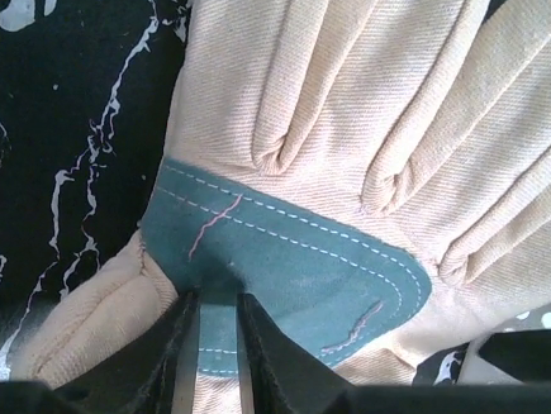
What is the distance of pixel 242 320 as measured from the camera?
12.5cm

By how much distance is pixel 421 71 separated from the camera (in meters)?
0.156

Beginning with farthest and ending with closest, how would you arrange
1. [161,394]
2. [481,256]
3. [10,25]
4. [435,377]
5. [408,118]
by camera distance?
1. [435,377]
2. [481,256]
3. [408,118]
4. [10,25]
5. [161,394]

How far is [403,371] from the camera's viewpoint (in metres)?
0.201

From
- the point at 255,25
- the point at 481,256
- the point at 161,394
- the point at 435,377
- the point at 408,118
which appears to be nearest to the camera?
the point at 161,394

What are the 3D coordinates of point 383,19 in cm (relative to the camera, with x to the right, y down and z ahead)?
(3.1, -5.4, 15.3)

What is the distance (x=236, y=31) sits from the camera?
0.465 feet

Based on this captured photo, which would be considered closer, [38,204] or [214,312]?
[38,204]

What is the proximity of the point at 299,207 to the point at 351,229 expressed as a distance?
2.0 centimetres

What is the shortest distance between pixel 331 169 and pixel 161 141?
53mm

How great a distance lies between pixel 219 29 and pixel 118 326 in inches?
3.38

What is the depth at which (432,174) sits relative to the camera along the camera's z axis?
0.562 ft

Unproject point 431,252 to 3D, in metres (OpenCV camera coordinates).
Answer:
(0.055, 0.016, 0.183)

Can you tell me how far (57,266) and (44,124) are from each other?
0.041m

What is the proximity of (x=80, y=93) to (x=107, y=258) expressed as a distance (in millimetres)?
49

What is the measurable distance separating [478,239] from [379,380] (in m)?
0.065

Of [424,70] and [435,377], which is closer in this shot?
[424,70]

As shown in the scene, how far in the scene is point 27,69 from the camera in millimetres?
124

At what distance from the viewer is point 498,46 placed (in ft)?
0.536

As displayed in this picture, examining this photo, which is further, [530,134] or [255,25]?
[530,134]

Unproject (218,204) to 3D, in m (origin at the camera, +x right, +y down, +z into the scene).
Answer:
(-0.017, -0.001, 0.142)

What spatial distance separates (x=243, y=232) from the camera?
0.147 m

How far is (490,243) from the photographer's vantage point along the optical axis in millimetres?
188
